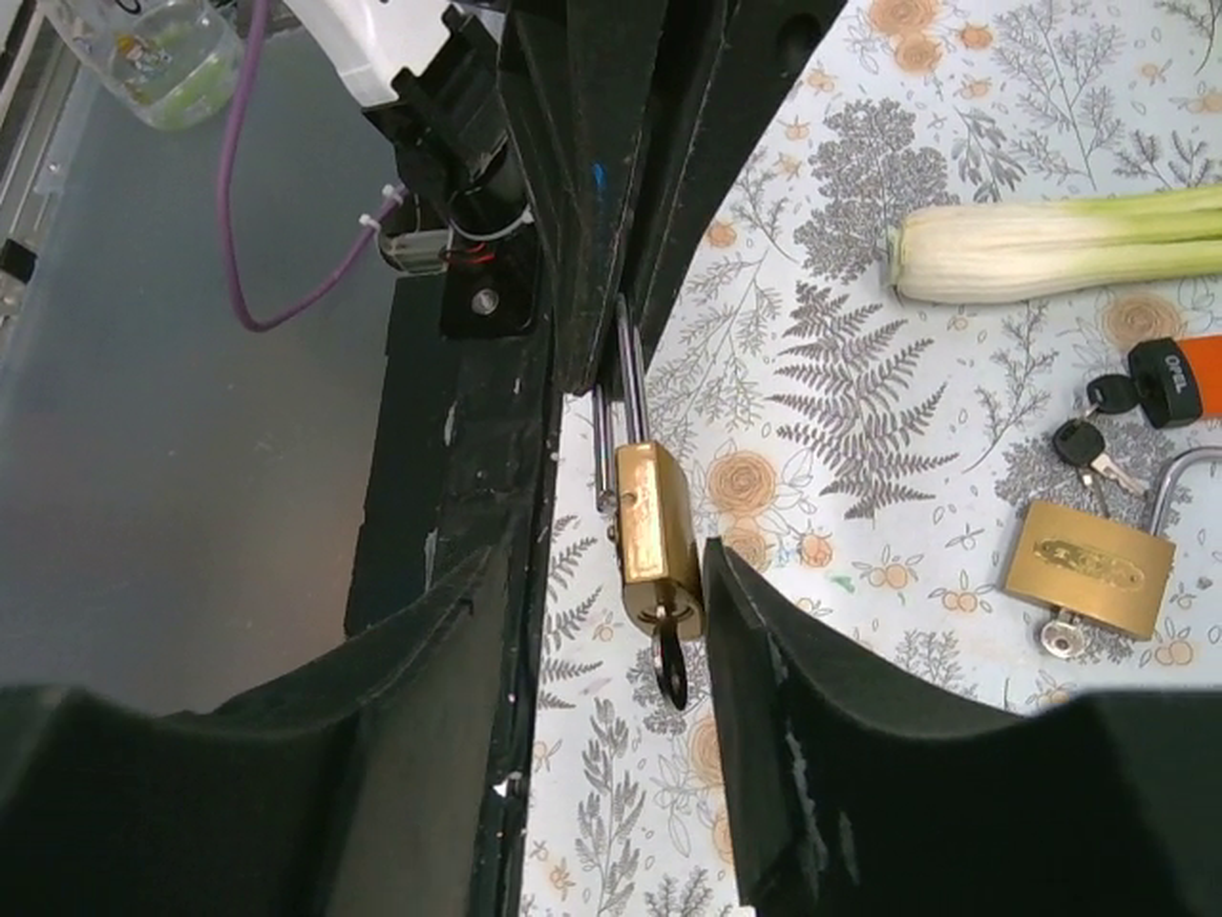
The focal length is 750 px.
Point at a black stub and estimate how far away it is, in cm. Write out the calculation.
Location: (1169, 396)
Endpoints: (1150, 340), (1179, 425)
Size in pixels = sqrt((1179 - 1150)^2 + (425 - 340)^2) = 90 px
Real size: about 4.6 cm
Depth = focal length * real size / size in pixels = 750 * 4.6 / 90 = 38.3 cm
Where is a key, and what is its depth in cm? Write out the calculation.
Location: (1079, 447)
Endpoints: (1061, 426), (1126, 490)
Size in pixels = sqrt((1126 - 1061)^2 + (490 - 426)^2) = 91 px
Real size: about 4.6 cm
Depth = focal length * real size / size in pixels = 750 * 4.6 / 91 = 37.9 cm
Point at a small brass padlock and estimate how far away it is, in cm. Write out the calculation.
Location: (1096, 568)
Endpoints: (1076, 614), (1108, 520)
Size in pixels = sqrt((1108 - 1076)^2 + (614 - 520)^2) = 99 px
Real size: about 5.0 cm
Depth = focal length * real size / size in pixels = 750 * 5.0 / 99 = 37.9 cm
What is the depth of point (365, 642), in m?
0.096
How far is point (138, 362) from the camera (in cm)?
59.5
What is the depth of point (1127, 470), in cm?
38.9
